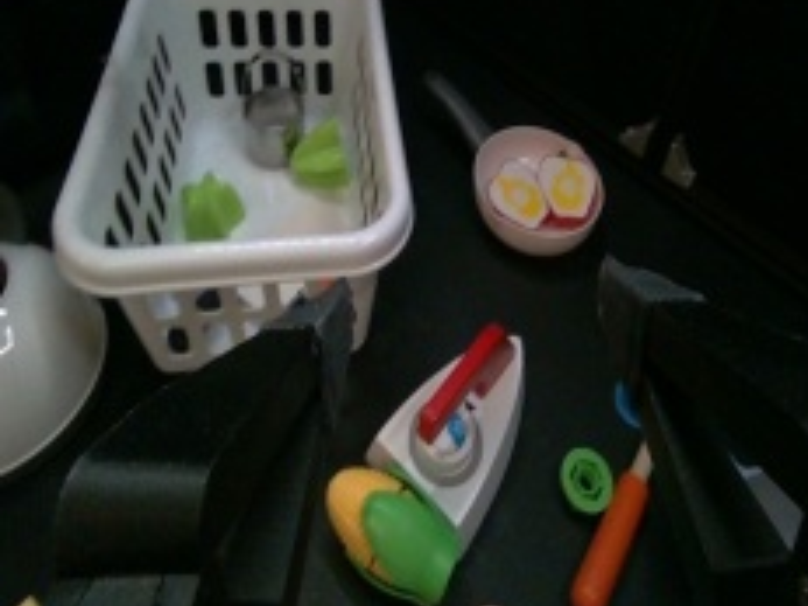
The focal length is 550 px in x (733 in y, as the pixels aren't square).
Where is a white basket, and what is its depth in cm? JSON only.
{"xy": [218, 134], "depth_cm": 53.3}
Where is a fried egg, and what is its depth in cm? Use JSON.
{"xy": [536, 183], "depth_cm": 50.9}
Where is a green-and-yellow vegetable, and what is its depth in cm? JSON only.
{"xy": [407, 530], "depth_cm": 28.9}
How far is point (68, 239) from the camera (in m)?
0.294
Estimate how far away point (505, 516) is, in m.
0.344
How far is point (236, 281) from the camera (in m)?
0.307
